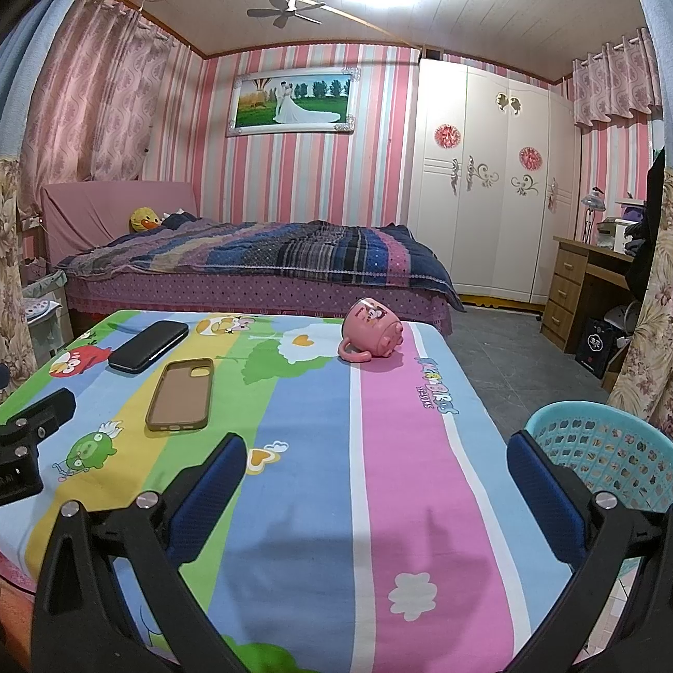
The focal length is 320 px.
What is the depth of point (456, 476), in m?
0.273
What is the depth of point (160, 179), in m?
2.279
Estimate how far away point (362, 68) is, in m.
2.359
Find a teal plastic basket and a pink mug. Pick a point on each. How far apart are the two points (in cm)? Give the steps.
Teal plastic basket: at (616, 452), depth ≈ 34.2 cm
Pink mug: at (372, 328), depth ≈ 46.3 cm
Difference across the image ≈ 39.7 cm
Depth difference = 46.3 - 34.2 = 12.1 cm
Total distance = √(difference across the image² + depth difference²) = √(39.7² + 12.1²) = 41.5 cm
